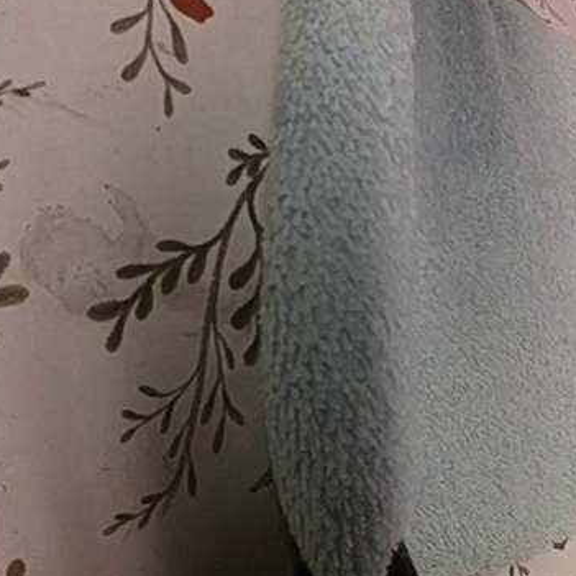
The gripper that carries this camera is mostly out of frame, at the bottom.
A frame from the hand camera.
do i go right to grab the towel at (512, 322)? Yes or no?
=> yes
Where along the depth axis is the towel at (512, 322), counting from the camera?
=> 14.5 cm
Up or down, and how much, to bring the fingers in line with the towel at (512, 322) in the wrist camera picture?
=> up by 1.2 cm
